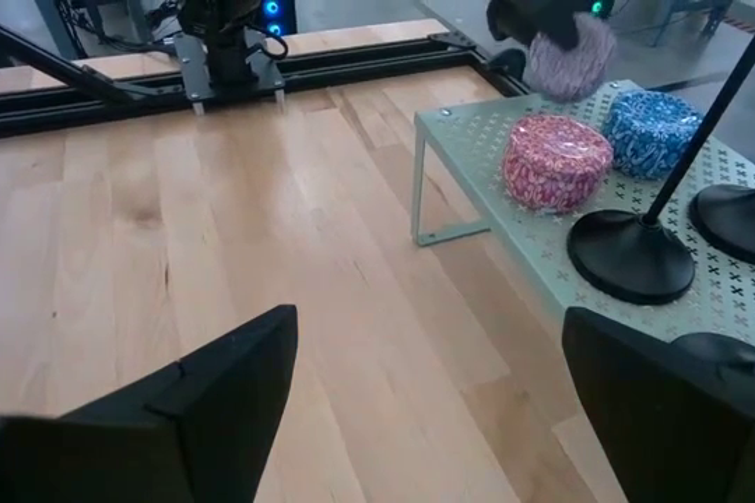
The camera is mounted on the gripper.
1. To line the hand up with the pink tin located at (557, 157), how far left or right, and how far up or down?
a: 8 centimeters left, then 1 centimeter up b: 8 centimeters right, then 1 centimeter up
b: 8 centimeters right, then 1 centimeter up
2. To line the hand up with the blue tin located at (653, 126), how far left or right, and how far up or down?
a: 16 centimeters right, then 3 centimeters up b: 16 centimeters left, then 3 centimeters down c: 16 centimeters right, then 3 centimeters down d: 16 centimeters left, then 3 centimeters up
a: 16 centimeters right, then 3 centimeters up
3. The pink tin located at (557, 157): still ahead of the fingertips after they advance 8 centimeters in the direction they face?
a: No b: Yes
b: Yes
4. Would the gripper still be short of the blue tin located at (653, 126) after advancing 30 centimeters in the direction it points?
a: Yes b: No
b: No
